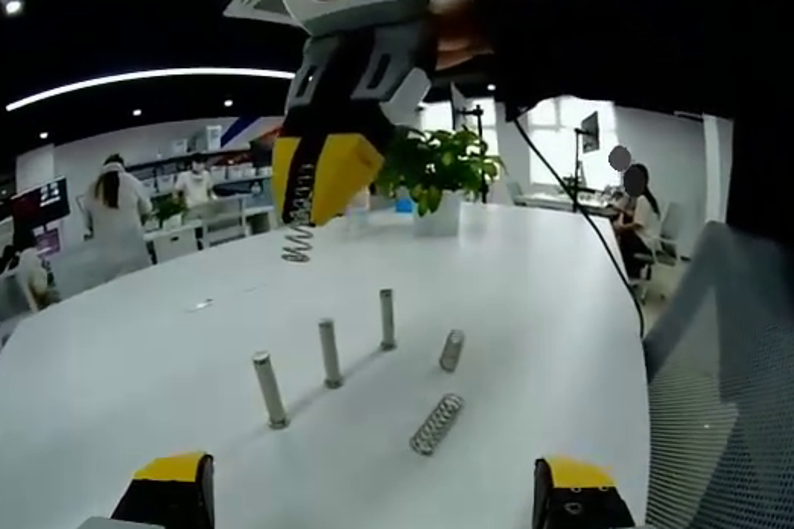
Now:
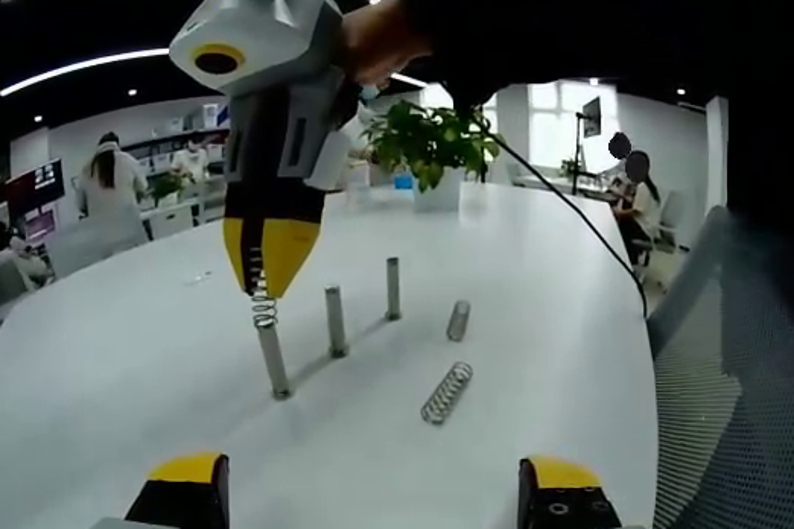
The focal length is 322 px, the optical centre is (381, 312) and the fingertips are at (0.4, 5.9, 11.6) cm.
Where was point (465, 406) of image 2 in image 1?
[456, 436]
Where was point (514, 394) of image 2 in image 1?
[505, 423]
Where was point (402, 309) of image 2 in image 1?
[397, 338]
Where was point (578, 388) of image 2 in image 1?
[570, 414]
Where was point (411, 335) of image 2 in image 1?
[405, 364]
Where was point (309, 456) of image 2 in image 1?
[302, 483]
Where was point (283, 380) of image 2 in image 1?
[280, 410]
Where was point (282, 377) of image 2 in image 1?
[278, 407]
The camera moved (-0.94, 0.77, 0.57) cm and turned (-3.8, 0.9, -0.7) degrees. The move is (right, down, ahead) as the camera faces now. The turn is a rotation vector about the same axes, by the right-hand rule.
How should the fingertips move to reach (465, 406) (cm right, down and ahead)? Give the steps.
Same point in image 1: (456, 436)
Lens distortion: small
With the camera's turn undone = (456, 436) rotated by (3.8, -0.9, 0.7) degrees = (448, 413)
Disparity in x = 448 - 465 = -17 px
Pixels from centre = 448 - 381 = 67 px
Depth = (focal length · move right - pixels from centre · move ahead) / disparity = (322 · (-0.94) - 67 · 0.57) / (-17) = (-302.68 - 38.19) / (-17) = -340.87 / (-17) = 20.1 cm
Right of the camera ≈ 5.6 cm
Down from the camera ≈ 6.3 cm
Offset = (right, down, depth) - fingertips = (5.6, 6.3, 20.1) - (0.4, 5.9, 11.6) = (5.2, 0.4, 8.5) cm
If I closed now, would that point be between the fingertips? no
